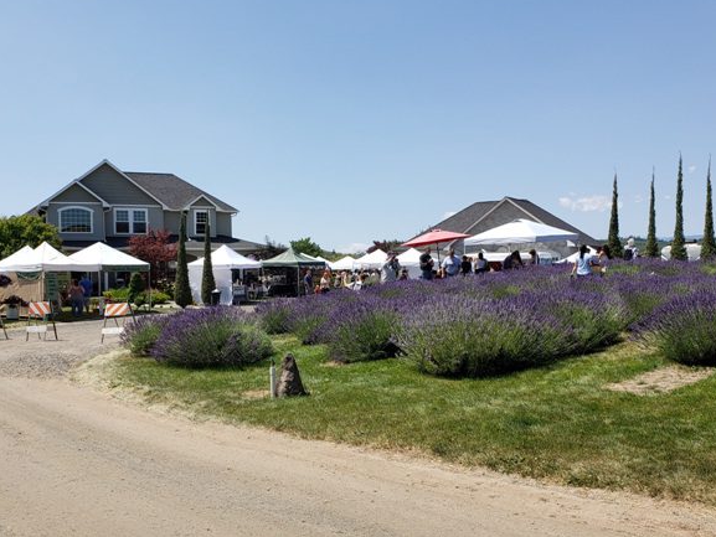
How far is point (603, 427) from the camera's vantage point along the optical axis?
6.54 m

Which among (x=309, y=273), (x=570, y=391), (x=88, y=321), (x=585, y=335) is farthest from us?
(x=309, y=273)

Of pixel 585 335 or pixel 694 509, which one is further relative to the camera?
pixel 585 335

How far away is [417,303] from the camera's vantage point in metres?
12.2

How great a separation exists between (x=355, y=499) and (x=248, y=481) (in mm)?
1041

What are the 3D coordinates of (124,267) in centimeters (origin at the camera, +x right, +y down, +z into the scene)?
(-968, -5, 2826)

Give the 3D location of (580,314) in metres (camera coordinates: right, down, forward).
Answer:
(3.34, 0.70, 10.66)

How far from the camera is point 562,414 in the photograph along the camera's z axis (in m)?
7.09

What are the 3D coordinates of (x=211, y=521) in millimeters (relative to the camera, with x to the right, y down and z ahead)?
(-1045, 1809, 4832)

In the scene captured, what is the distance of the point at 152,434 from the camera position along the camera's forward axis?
7724 millimetres

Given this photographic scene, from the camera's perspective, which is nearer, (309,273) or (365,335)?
(365,335)

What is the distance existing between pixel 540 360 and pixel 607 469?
421 centimetres

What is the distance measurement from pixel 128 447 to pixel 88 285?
89.4 ft

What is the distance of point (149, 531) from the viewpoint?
464 cm

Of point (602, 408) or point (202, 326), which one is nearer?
point (602, 408)

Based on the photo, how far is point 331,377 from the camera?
1033 cm

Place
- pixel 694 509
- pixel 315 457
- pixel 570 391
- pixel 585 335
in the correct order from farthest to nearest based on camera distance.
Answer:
pixel 585 335
pixel 570 391
pixel 315 457
pixel 694 509

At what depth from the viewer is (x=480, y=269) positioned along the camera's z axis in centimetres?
2265

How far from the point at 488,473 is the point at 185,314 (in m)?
9.16

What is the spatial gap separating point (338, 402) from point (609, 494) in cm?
400

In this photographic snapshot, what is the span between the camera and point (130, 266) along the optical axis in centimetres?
2816

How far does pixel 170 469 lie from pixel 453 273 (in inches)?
649

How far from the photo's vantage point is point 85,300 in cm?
2929
